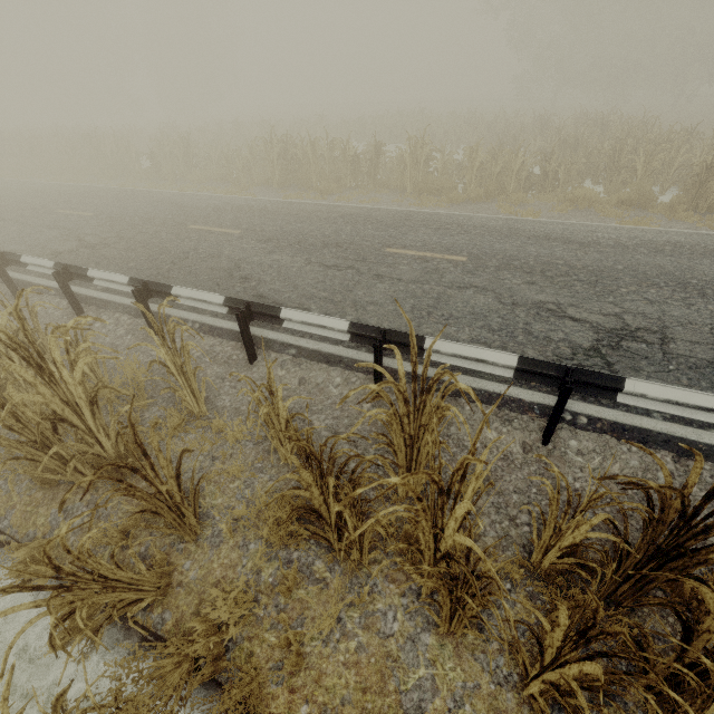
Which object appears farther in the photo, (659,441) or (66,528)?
(659,441)

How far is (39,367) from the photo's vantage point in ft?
10.0

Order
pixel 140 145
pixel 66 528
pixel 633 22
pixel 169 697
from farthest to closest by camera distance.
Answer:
pixel 633 22 > pixel 140 145 > pixel 169 697 > pixel 66 528

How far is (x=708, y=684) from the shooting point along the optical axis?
183 cm

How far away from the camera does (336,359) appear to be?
5.20 meters

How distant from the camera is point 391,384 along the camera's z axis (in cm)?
249

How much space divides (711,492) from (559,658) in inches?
48.4

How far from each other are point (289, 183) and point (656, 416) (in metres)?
15.1

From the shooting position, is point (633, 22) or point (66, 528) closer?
point (66, 528)

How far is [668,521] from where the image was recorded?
2248 mm

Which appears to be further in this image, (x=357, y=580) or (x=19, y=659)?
(x=19, y=659)

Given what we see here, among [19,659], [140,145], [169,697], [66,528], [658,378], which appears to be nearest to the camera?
[66,528]

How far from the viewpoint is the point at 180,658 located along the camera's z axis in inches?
106

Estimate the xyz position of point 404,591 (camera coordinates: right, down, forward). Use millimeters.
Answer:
(386, 1912, 2906)

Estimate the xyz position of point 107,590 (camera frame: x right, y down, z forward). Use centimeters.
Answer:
(-181, 170, 260)

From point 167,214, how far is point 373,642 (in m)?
12.2

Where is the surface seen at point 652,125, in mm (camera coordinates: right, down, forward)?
(12779, -10025, 15461)

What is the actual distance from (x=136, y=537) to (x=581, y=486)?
4362 millimetres

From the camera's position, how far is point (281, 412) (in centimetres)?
341

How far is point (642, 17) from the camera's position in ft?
87.6

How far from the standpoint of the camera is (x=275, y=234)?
9.12m

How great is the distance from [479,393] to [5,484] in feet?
18.2

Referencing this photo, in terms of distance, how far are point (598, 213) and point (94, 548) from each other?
1313 centimetres
